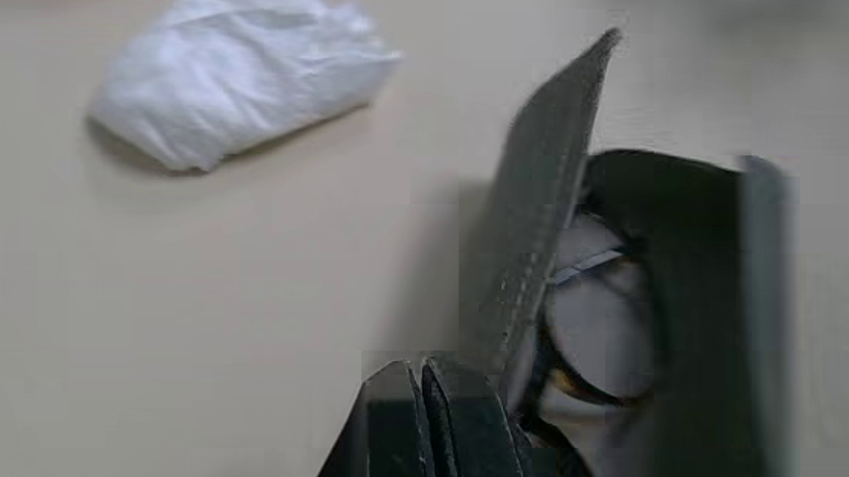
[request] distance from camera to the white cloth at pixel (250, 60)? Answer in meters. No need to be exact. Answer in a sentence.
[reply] The white cloth at pixel (250, 60) is at a depth of 0.19 meters.
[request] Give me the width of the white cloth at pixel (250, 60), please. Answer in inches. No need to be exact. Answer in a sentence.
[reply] The width of the white cloth at pixel (250, 60) is 3 inches.
